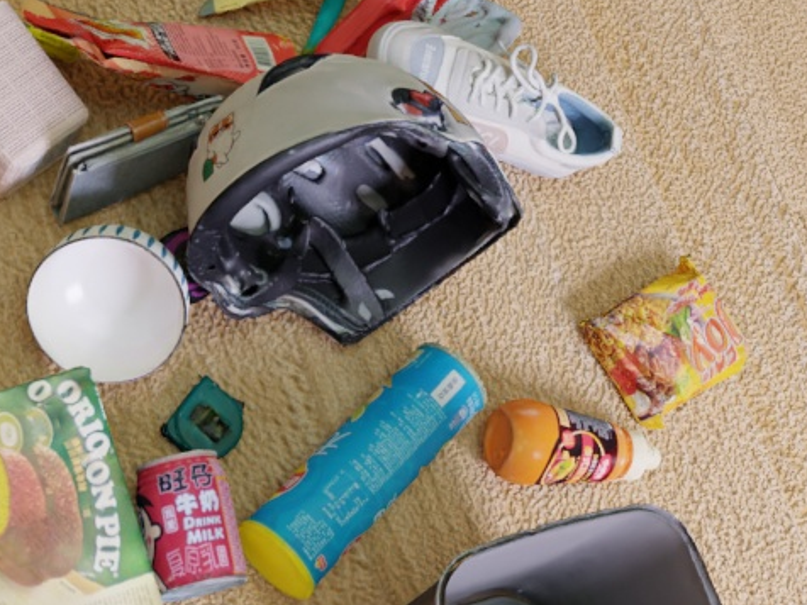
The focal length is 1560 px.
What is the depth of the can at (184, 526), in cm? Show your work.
Edge pixels: (173, 454), (208, 593)
Real span across the view ≈ 10.1 cm
Span in the image = sqrt((208 - 173)^2 + (593 - 454)^2) = 143 px
Distance = focal length * real span / span in the image = 1560 * 10.1 / 143 = 110.2 cm
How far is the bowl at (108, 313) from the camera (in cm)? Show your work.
Edge pixels: (25, 304), (190, 304)
Real span across the view ≈ 12.0 cm
Span in the image = 190 - 25 = 165 px
Distance = focal length * real span / span in the image = 1560 * 12.0 / 165 = 113.5 cm
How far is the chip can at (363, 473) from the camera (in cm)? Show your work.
Edge pixels: (460, 359), (261, 575)
Real span across the view ≈ 21.8 cm
Span in the image = sqrt((460 - 261)^2 + (575 - 359)^2) = 294 px
Distance = focal length * real span / span in the image = 1560 * 21.8 / 294 = 115.7 cm
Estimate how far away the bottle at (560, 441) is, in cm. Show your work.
Edge pixels: (482, 450), (659, 451)
Real span across the view ≈ 13.9 cm
Span in the image = sqrt((659 - 482)^2 + (451 - 450)^2) = 177 px
Distance = focal length * real span / span in the image = 1560 * 13.9 / 177 = 122.5 cm
